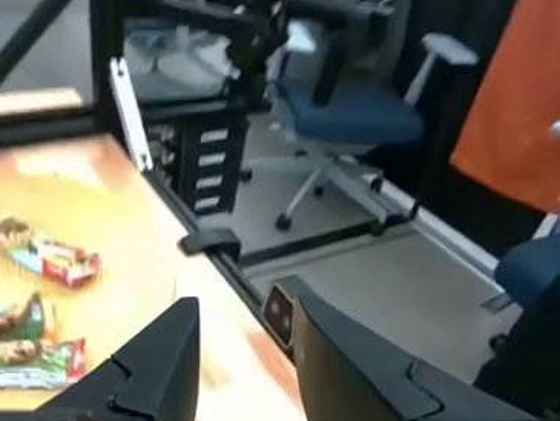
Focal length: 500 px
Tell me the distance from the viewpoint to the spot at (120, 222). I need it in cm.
~53.2 cm.

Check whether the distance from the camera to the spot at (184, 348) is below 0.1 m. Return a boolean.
True

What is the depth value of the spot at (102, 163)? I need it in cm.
~63.3 cm.

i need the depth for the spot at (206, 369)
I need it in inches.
~15.6 in.

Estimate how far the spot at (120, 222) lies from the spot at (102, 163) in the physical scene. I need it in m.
~0.138 m.

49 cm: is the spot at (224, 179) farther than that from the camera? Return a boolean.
True

